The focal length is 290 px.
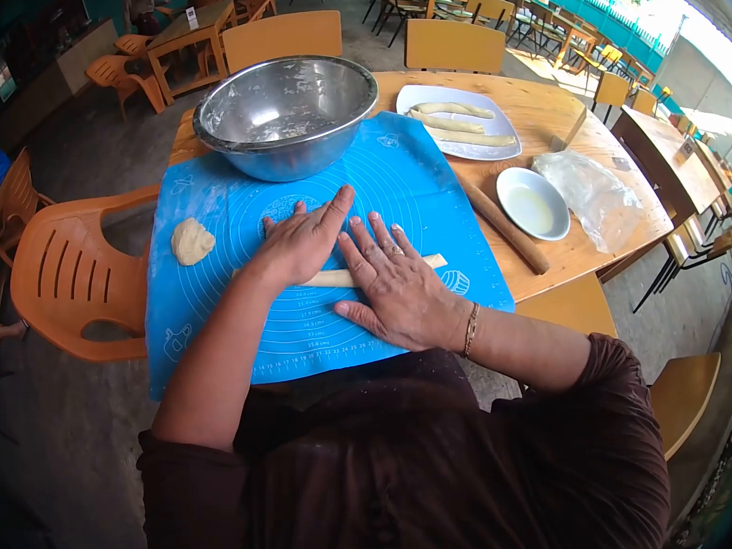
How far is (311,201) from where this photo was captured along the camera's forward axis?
395mm

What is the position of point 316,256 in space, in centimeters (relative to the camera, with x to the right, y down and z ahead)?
(-4.6, -1.7, 26.7)

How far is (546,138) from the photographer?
0.500 meters

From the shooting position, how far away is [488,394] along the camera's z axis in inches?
37.41

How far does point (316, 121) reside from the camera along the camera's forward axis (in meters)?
0.471

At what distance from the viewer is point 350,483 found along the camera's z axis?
0.216 m

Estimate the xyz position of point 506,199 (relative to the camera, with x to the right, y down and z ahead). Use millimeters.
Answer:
(203, -108, 380)

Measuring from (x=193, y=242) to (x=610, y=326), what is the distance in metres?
1.020

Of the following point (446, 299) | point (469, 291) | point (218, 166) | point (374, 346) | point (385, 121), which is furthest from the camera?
point (385, 121)

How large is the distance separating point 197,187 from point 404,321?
0.374 m

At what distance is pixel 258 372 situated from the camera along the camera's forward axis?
0.985 feet

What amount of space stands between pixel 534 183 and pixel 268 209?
1.347ft

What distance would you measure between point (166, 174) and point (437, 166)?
465 mm

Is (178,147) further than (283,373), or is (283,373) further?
(178,147)

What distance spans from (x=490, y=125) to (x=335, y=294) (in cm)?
44.8

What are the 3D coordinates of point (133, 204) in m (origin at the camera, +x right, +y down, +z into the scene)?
(-1.092, -0.323, 1.025)

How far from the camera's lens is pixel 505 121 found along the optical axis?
481 millimetres

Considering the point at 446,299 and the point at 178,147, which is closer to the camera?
the point at 446,299

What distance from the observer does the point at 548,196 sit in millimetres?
388

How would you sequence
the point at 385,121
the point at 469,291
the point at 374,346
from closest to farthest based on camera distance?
the point at 374,346, the point at 469,291, the point at 385,121

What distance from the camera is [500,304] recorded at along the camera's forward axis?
1.139ft

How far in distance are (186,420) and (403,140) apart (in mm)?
479

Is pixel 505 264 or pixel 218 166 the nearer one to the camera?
pixel 505 264
